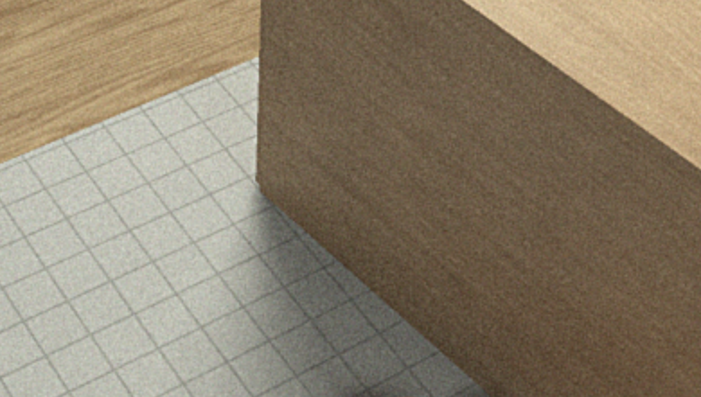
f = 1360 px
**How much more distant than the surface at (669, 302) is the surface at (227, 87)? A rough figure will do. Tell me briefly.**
About 322 mm further away.

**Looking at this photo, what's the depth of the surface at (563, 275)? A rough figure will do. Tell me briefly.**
698 mm, roughly.

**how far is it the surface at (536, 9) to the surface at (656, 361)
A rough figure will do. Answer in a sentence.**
It comes to 182 mm.

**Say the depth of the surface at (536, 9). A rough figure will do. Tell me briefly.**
Close to 650 mm.

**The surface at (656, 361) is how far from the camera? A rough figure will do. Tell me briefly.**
Roughly 675 mm.

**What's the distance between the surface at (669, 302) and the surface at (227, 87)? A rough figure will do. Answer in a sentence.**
The distance is about 419 mm.

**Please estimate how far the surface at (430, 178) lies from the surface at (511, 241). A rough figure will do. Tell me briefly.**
Around 59 mm, point to point.

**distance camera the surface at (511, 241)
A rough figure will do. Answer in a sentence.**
That's 717 mm.

